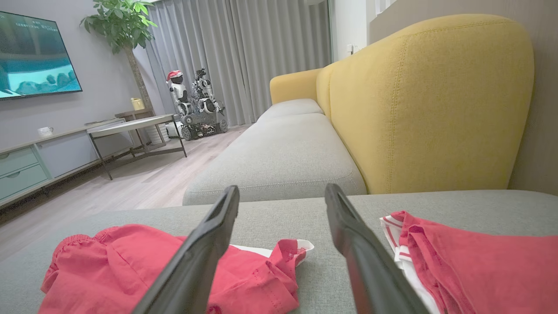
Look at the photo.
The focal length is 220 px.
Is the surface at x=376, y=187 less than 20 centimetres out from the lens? No
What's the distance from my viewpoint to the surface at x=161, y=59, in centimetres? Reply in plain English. I'd estimate 353.2 centimetres.
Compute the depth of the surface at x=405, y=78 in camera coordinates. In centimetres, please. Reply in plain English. Its depth is about 43.0 centimetres.
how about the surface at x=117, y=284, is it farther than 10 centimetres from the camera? Yes
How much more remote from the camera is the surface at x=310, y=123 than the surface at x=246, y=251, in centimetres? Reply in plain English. Depth difference is 89.6 centimetres.
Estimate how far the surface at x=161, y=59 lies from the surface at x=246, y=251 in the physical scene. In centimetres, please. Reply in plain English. Looks like 429.1 centimetres.
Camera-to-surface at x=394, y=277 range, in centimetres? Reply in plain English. About 6.2 centimetres from the camera.
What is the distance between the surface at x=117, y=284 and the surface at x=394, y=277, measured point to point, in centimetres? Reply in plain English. I'd say 30.1 centimetres.
